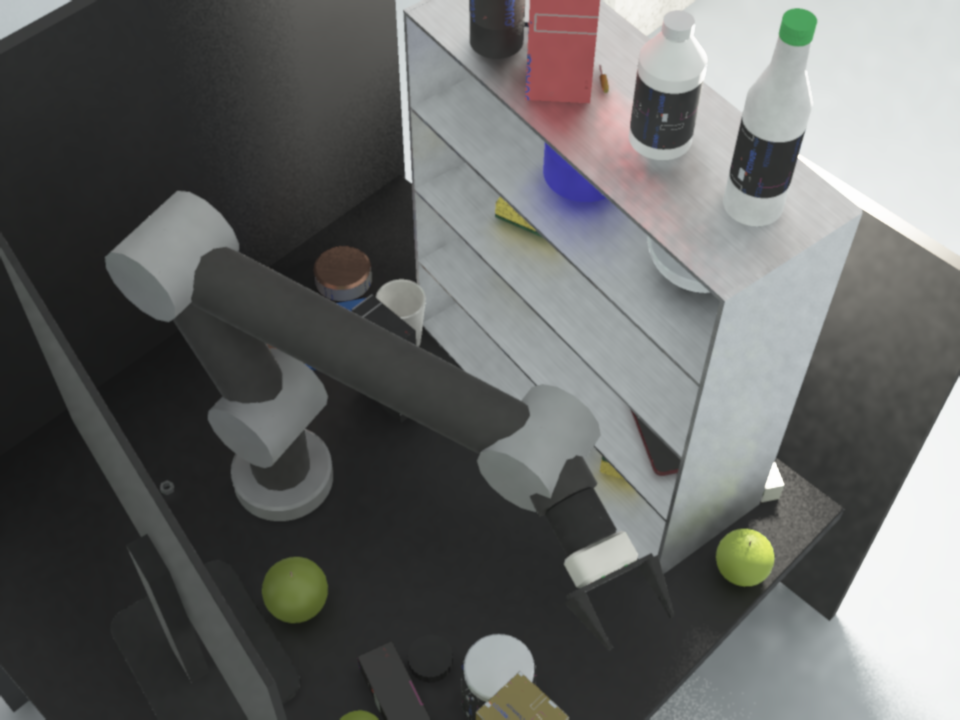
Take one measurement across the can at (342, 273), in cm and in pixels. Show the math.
Physical size: about 8.3 cm
Edge pixels: (314, 273), (370, 273)
Size in the image = 370 - 314 = 56 px
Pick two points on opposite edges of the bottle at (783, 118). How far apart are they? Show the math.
Physical size: about 5.8 cm
Edge pixels: (744, 109), (806, 124)
Size in the image = sqrt((806 - 744)^2 + (124 - 109)^2) = 64 px
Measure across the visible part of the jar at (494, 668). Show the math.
Physical size: about 8.9 cm
Edge pixels: (461, 688), (527, 650)
Size in the image = sqrt((527 - 461)^2 + (688 - 650)^2) = 76 px
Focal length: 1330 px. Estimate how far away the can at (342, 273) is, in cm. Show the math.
Depth = focal length * physical size / size in the image = 1330 * 8.3 / 56 = 197.1 cm
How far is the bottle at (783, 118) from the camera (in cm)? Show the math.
Depth = focal length * physical size / size in the image = 1330 * 5.8 / 64 = 120.5 cm
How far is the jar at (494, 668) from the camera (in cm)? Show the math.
Depth = focal length * physical size / size in the image = 1330 * 8.9 / 76 = 155.8 cm
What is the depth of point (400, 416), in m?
1.843
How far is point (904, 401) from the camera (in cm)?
185.0
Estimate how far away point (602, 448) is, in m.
1.659
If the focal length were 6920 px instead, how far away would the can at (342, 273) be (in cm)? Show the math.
Depth = focal length * physical size / size in the image = 6920 * 8.3 / 56 = 1025.6 cm
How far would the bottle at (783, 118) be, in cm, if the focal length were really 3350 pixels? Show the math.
Depth = focal length * physical size / size in the image = 3350 * 5.8 / 64 = 303.6 cm
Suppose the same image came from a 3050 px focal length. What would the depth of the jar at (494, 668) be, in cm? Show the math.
Depth = focal length * physical size / size in the image = 3050 * 8.9 / 76 = 357.2 cm
